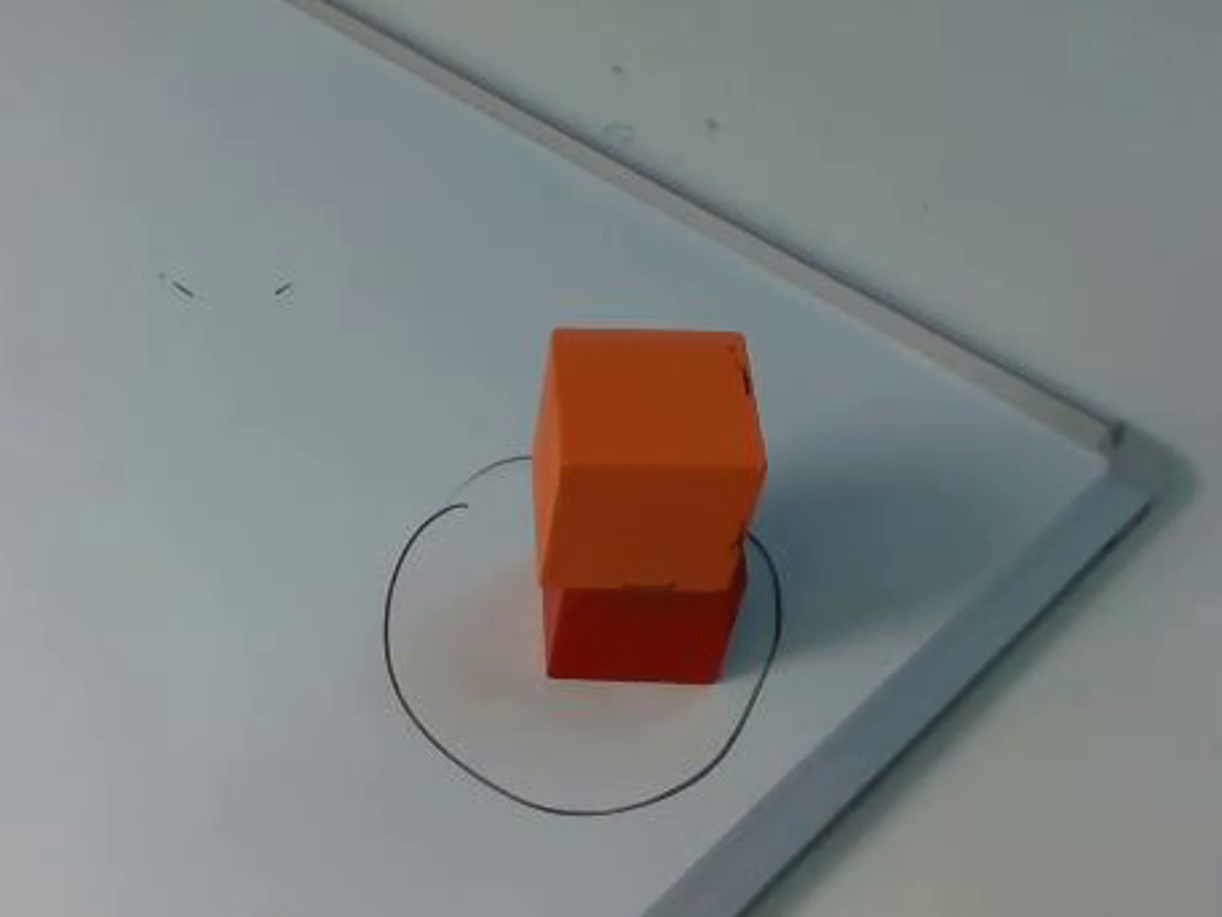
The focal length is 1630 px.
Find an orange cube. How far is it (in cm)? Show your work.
Pixel: (645, 453)
Opposite edges: (646, 583), (651, 332)
Size in pixels = √((651 - 646)² + (583 - 332)²) = 251 px
Real size ≈ 6.6 cm
Distance from the camera = focal length · real size / size in pixels = 1630 · 6.6 / 251 = 42.9 cm
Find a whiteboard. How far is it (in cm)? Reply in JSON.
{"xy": [28, 319], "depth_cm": 58.2}
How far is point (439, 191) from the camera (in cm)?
63.3
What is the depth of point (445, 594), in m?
0.50
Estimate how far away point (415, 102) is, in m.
0.67
